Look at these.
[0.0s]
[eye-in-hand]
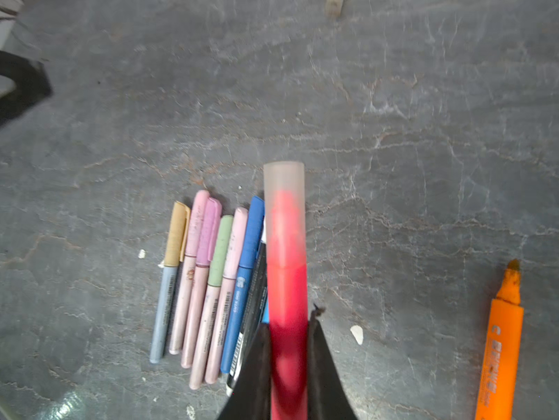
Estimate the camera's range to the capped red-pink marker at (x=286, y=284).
85 mm
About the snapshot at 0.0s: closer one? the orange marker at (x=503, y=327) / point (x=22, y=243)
the orange marker at (x=503, y=327)
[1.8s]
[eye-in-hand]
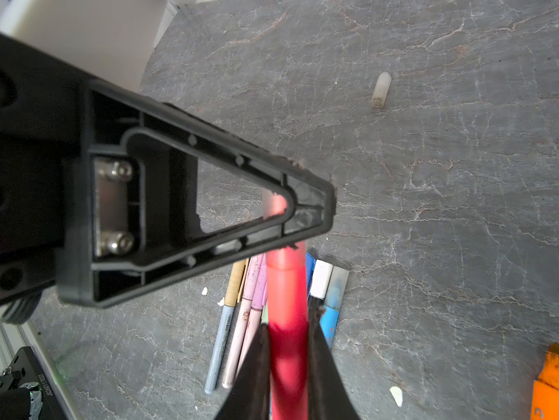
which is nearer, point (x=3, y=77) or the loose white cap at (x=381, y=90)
point (x=3, y=77)
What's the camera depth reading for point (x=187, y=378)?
271 mm
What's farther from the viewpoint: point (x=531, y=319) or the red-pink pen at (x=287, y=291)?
point (x=531, y=319)
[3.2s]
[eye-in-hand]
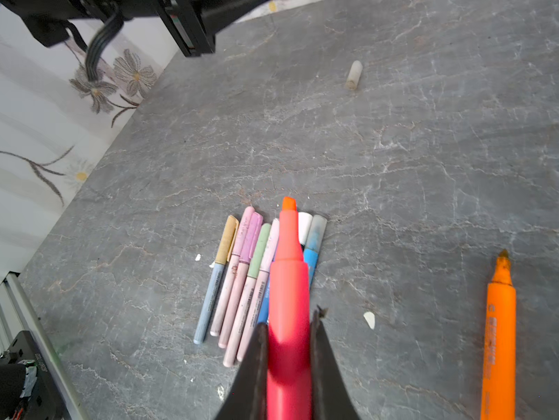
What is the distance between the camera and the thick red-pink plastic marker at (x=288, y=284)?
85 mm
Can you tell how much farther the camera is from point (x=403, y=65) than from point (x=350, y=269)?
70 mm
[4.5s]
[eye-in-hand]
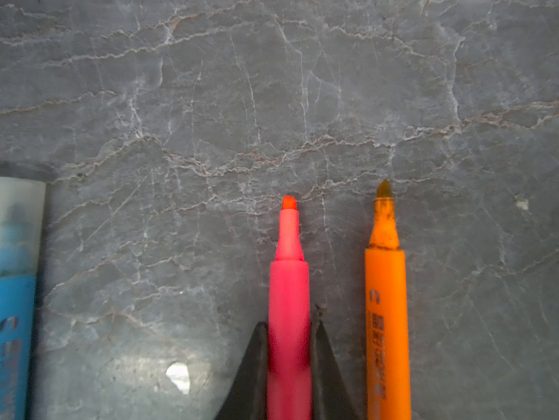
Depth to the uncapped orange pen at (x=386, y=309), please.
86 mm
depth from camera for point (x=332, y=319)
99 mm
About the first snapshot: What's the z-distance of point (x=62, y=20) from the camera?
379 mm
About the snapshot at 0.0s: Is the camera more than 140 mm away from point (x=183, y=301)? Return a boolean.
true
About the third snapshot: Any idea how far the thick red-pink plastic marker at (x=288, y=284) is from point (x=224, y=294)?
199 mm
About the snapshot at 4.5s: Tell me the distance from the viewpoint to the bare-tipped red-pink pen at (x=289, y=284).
85 mm
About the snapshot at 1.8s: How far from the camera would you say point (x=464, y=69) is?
247 mm
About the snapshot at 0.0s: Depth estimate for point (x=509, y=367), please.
137 mm
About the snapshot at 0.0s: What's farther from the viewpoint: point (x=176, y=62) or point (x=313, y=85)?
point (x=176, y=62)
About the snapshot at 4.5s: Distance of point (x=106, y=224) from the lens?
104 mm
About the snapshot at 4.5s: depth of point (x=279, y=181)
104 mm
